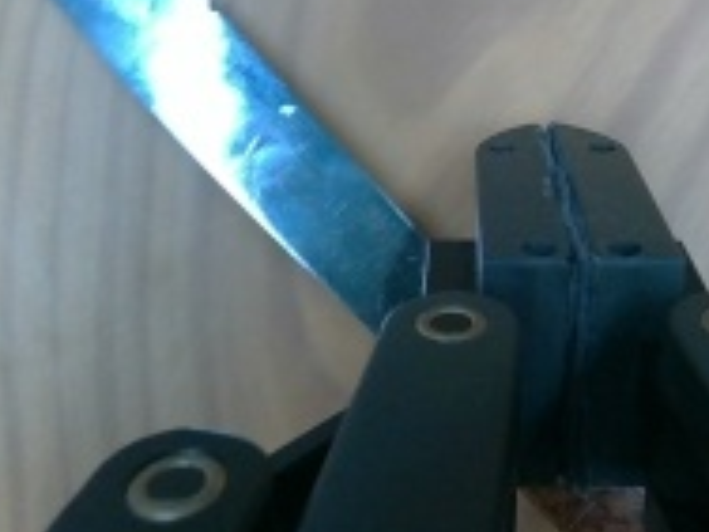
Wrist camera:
(1) what is distance between the spot at pixel [190, 318] and the knife seen at [186, 66]
In cm, please. Use a full sentence.
Solution: Measured in 3D, the distance from the spot at pixel [190, 318] to the knife seen at [186, 66] is 3.4 cm.
(2) what is distance between the spot at pixel [616, 81] and the spot at pixel [658, 488]
In cm, please. Use a full sentence.
Solution: Measured in 3D, the distance from the spot at pixel [616, 81] to the spot at pixel [658, 488] is 5.3 cm.
(3) what is distance between the spot at pixel [650, 443] and the spot at pixel [367, 454]
In cm, please. Use a full sentence.
Solution: Measured in 3D, the distance from the spot at pixel [650, 443] to the spot at pixel [367, 454] is 3.5 cm.
(4) what is distance between the spot at pixel [39, 35] and the spot at pixel [695, 66]
In cm, please. Use a full sentence.
Solution: Measured in 3D, the distance from the spot at pixel [39, 35] to the spot at pixel [695, 66] is 8.8 cm.
(5) Let me know the depth of the spot at pixel [39, 35]. In cm, please. Use a full sentence.
Solution: The camera is separated from the spot at pixel [39, 35] by 11.6 cm.
(6) Distance from camera: which is greater, the spot at pixel [650, 443] or the spot at pixel [695, 66]? Use a full sentence.
Solution: For the spot at pixel [650, 443] versus the spot at pixel [695, 66], the deeper object is the spot at pixel [695, 66].
